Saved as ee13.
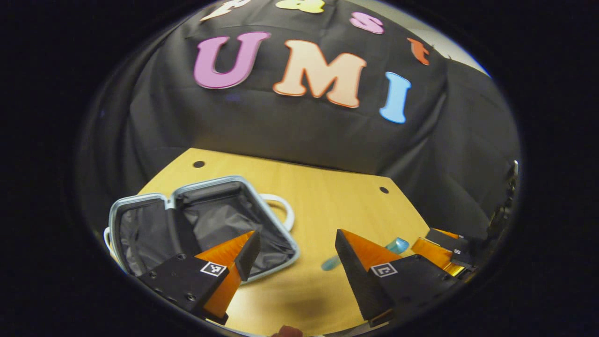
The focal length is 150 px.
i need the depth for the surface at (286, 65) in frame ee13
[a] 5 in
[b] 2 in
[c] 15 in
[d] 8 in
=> c
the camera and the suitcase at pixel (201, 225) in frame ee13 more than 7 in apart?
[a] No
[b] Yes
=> b
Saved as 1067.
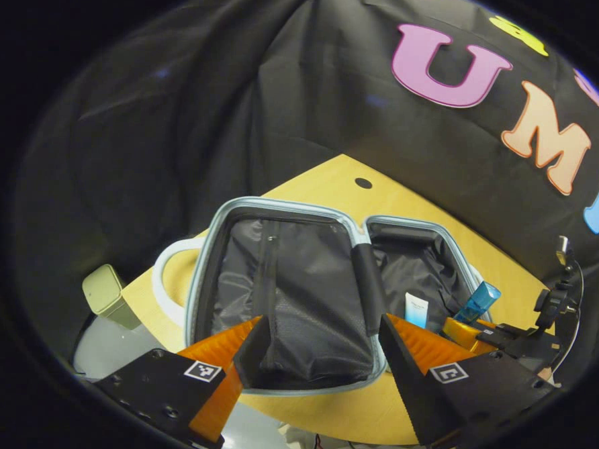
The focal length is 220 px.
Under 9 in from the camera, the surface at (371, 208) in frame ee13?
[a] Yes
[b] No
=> b
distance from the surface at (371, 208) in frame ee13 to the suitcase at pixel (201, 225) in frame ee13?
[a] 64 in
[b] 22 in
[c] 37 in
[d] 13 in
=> b
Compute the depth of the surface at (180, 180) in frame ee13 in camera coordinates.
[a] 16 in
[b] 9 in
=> a
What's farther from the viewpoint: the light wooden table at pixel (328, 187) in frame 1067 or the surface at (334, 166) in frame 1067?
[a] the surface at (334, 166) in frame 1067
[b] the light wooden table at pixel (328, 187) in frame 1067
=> a
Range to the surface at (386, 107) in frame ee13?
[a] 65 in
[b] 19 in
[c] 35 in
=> b
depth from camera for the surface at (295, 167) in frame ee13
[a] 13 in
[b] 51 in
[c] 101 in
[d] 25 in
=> d
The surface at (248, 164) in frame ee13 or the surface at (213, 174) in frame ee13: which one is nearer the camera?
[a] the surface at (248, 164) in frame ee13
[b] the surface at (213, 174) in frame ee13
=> b
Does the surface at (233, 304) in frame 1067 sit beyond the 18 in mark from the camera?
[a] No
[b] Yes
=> a
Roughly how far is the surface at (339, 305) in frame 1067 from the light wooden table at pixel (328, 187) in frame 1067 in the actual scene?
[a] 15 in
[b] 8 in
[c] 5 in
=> a
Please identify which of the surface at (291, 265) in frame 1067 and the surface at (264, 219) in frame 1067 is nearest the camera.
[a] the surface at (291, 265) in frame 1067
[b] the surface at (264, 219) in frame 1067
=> a
